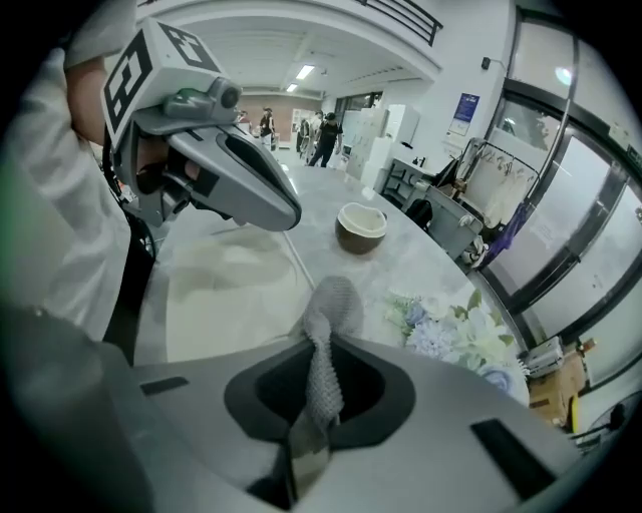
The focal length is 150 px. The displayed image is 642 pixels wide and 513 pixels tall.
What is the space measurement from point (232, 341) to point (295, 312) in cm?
5.6

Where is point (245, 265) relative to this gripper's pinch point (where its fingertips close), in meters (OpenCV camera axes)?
(-0.075, -0.048, 0.039)

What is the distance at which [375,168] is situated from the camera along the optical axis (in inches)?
94.21

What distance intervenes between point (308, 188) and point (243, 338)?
1.597 feet

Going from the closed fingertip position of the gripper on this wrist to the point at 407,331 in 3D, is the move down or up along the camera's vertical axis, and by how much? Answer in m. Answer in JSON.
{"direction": "down", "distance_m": 0.050}

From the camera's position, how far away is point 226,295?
120 mm

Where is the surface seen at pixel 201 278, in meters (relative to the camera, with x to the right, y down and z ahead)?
(-0.122, 0.018, 0.124)

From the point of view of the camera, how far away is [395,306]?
226mm

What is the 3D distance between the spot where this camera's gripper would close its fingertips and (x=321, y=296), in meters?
0.03

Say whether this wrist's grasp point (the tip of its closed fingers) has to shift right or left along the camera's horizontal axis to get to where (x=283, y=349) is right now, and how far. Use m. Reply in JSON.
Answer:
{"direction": "left", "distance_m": 0.019}

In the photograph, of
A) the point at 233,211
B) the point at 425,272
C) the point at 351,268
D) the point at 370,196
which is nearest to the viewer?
the point at 233,211

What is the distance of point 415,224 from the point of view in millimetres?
452

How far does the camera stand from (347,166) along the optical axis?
324.2 centimetres

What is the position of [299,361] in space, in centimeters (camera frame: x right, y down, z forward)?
(-1.5, 5.9, 7.8)

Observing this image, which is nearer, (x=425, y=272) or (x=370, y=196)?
(x=425, y=272)

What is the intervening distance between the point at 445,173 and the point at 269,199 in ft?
8.27

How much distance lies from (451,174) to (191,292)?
2645 mm

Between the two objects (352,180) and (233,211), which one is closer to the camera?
(233,211)

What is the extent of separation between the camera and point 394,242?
352 mm

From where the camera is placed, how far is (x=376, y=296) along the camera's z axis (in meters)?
0.24

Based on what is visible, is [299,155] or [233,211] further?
[299,155]

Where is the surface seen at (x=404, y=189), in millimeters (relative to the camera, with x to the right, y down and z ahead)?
(1415, -1249, 2361)

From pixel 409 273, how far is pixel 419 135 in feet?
9.81

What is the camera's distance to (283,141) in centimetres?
368.3

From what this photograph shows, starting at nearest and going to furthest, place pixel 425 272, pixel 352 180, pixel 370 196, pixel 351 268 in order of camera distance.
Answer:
1. pixel 351 268
2. pixel 425 272
3. pixel 370 196
4. pixel 352 180

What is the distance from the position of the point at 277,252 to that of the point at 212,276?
0.236ft

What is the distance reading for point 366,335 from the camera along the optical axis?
0.620ft
